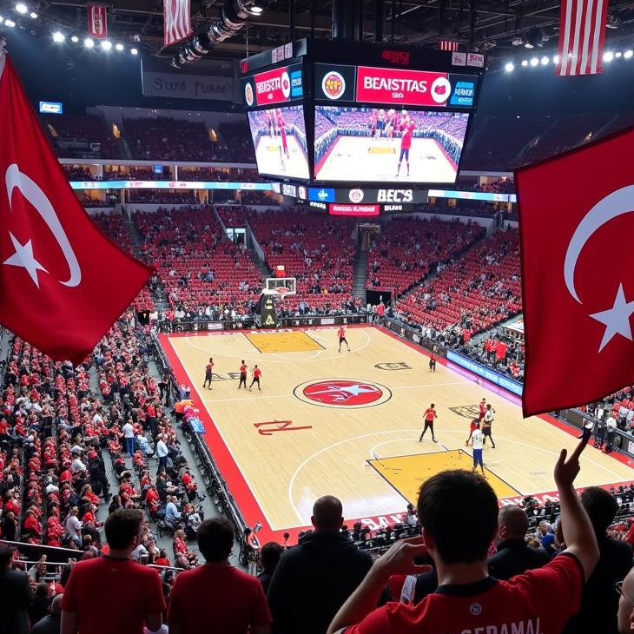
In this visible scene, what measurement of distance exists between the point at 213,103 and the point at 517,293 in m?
27.6

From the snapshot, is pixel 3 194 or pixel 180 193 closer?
pixel 3 194

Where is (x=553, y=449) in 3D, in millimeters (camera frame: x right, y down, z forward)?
(7154, 4005, 21124)

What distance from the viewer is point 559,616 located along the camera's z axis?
2.08 meters

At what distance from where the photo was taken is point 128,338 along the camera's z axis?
29.7 m

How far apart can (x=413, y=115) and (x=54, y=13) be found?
65.8 feet

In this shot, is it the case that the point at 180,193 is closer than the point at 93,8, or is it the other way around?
the point at 93,8

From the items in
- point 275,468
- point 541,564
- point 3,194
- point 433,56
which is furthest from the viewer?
point 275,468

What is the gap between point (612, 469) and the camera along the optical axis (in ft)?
64.1

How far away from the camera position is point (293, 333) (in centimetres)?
3706

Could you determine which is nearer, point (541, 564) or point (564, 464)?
point (564, 464)

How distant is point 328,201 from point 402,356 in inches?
650

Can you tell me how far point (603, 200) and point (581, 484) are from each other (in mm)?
15361

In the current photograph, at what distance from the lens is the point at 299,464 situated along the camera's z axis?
1974 centimetres

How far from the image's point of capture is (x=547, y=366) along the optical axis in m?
4.84

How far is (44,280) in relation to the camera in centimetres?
563

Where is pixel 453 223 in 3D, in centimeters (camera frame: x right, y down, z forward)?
(936, -634, 4880)

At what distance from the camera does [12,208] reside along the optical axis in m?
5.59

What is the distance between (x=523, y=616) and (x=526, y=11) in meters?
28.9

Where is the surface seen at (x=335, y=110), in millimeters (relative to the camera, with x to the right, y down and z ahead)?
(426, -4547, 16064)

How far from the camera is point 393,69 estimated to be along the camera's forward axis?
15.8 meters

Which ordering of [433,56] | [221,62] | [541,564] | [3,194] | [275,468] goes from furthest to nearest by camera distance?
[221,62], [275,468], [433,56], [3,194], [541,564]

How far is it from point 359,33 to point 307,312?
22252 mm
